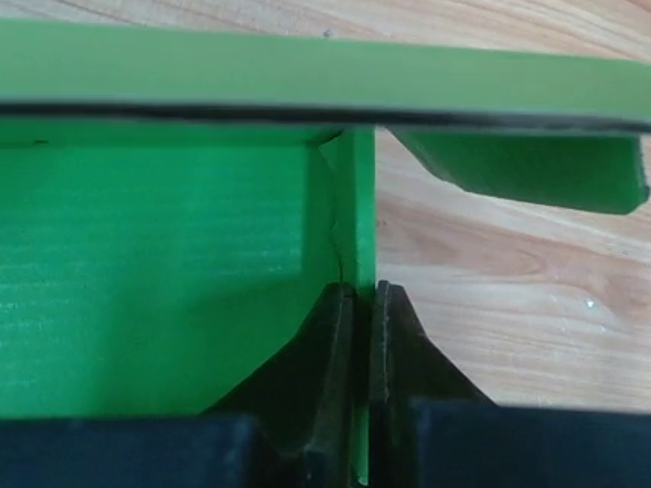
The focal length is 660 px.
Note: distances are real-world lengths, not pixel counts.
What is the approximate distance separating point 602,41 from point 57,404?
0.179m

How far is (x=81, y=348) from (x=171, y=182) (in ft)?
0.135

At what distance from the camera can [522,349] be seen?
0.180m

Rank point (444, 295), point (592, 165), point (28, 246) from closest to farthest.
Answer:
point (592, 165) → point (28, 246) → point (444, 295)

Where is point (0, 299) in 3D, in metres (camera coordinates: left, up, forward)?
(0.068, -0.012, 0.140)

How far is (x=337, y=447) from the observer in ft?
0.240

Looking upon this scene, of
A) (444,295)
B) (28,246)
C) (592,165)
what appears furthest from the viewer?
(444,295)

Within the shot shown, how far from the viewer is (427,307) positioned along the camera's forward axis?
6.74 inches

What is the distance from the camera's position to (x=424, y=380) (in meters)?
0.090

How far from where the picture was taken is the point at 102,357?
0.145 metres

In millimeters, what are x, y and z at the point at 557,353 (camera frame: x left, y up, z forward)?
(-66, -31, 183)

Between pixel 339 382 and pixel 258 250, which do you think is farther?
pixel 258 250

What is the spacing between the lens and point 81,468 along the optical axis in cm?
3.3

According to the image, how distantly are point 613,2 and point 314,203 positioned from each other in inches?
4.65

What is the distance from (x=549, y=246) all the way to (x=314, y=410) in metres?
0.125

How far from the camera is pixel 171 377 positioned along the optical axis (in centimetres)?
15.0

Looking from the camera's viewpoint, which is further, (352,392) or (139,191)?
(139,191)

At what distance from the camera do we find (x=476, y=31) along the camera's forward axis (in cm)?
17.9

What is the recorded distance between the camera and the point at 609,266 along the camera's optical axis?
7.49 inches

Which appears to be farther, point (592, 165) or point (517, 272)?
point (517, 272)

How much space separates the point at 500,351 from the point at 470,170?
0.075m

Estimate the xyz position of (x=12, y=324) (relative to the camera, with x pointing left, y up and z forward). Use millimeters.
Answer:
(65, -17, 140)

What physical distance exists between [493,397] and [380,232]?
5.5cm
